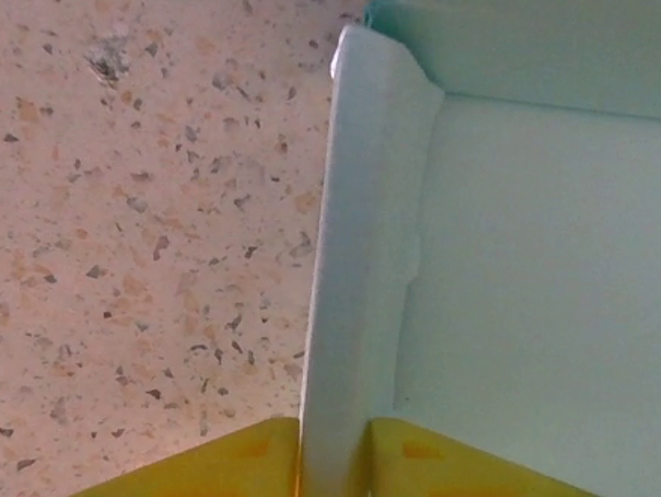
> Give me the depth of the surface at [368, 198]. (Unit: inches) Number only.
3.1
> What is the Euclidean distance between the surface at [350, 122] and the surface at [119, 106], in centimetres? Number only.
5.4
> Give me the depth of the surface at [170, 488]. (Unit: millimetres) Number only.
70
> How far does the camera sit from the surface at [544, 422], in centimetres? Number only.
11.8
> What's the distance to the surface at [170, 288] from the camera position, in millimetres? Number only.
114
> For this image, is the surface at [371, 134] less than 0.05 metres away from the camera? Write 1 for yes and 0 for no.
0
